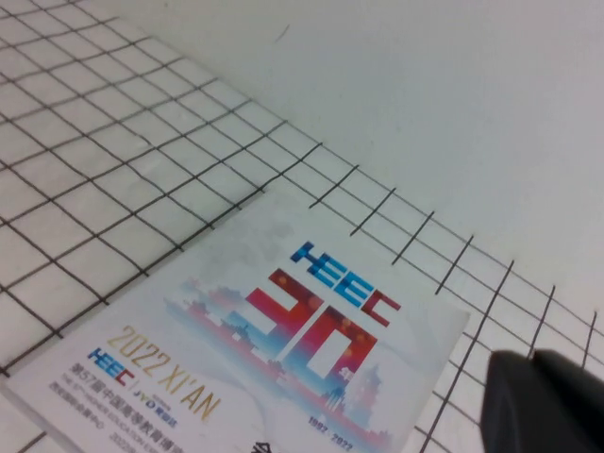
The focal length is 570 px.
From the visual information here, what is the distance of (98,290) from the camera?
410 mm

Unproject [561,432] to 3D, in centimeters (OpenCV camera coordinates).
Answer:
(3.8, 2.8, 8.4)

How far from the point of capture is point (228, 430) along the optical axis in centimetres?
35.3

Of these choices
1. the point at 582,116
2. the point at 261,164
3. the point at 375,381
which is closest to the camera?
the point at 375,381

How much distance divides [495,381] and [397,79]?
488 mm

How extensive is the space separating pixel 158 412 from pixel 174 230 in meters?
0.172

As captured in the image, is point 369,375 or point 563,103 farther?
point 563,103

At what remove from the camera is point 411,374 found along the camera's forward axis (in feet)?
1.424

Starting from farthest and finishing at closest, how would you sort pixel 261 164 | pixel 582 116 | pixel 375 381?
pixel 261 164 > pixel 582 116 > pixel 375 381

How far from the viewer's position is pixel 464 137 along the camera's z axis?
555mm

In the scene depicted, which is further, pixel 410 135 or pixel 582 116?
pixel 410 135

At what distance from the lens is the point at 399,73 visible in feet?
1.819

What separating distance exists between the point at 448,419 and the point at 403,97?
1.004 ft

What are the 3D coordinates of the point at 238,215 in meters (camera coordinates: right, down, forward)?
(-0.054, -0.020, 0.498)

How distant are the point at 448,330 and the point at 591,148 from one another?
20.1 centimetres

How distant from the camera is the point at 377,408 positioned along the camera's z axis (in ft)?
1.325

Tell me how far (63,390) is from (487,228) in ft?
1.426

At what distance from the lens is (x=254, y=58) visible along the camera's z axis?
634mm

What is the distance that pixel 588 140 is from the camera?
19.54 inches

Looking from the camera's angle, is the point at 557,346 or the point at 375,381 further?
the point at 557,346

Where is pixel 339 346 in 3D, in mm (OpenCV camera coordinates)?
(29, 81, 430)

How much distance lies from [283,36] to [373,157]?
157mm

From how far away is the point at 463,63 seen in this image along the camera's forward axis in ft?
1.694
